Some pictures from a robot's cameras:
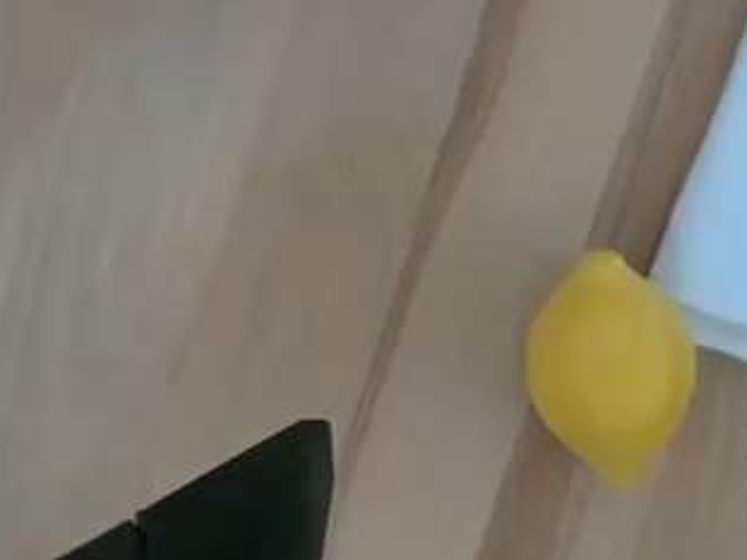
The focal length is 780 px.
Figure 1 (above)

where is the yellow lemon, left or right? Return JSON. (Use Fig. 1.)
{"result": "right"}
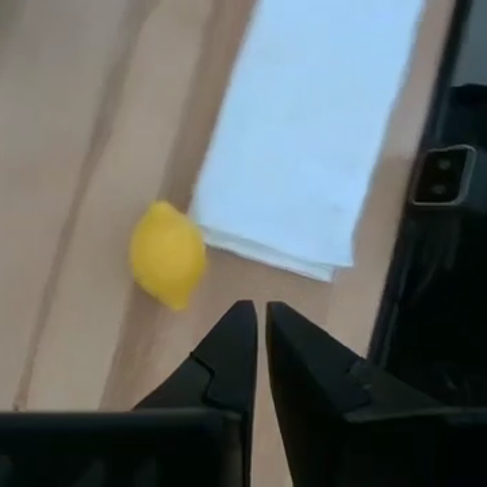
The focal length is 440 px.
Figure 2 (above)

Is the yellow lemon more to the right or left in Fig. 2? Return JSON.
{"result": "left"}
